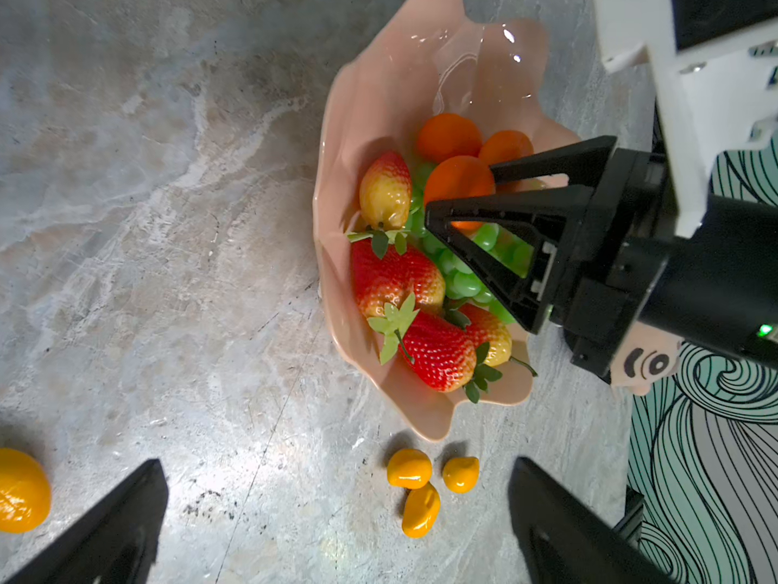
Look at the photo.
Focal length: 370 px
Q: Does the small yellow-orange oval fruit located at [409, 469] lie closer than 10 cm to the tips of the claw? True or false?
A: false
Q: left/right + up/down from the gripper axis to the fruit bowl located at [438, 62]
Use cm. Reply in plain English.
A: The alignment correction needed for the fruit bowl located at [438, 62] in the gripper frame is 6.4 cm to the right and 9.1 cm up.
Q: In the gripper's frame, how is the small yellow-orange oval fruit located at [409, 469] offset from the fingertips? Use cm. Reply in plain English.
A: It's 5.4 cm to the right, 16.4 cm down and 11.8 cm forward in the gripper's frame.
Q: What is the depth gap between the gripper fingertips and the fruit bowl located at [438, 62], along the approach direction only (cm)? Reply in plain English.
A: About 20.1 cm.
